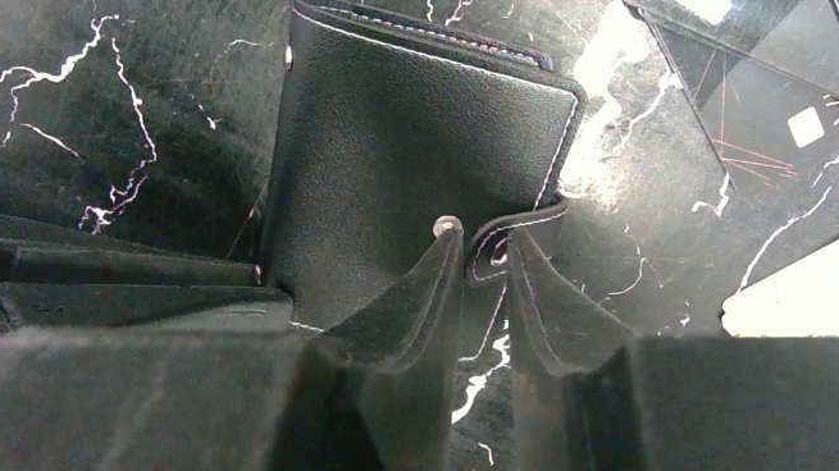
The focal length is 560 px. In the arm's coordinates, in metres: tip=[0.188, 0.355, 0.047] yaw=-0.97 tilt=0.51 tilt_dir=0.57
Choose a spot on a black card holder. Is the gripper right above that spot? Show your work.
Black card holder: at (431, 113)
Spot straight below the gripper: (482, 222)
Gap right in the picture ≈ -0.013 m
Gap up in the picture ≈ 0.033 m
Picture right, in the arm's axes = (cos(yaw), sin(yaw)) = (cos(-0.97), sin(-0.97)) = (0.565, -0.825)
Picture up, in the arm's axes = (-sin(yaw), cos(yaw)) = (0.825, 0.565)
Move = gap right · picture right + gap up · picture up = -0.013 · (0.565, -0.825) + 0.033 · (0.825, 0.565) = (0.020, 0.029) m
New position = tip + move = (0.188, 0.355) + (0.020, 0.029) = (0.208, 0.384) m
Distance to move = √(0.020² + 0.029²) = 0.035 m
Lined up (within 0.02 m)? 0.035 ≥ 0.02, so no
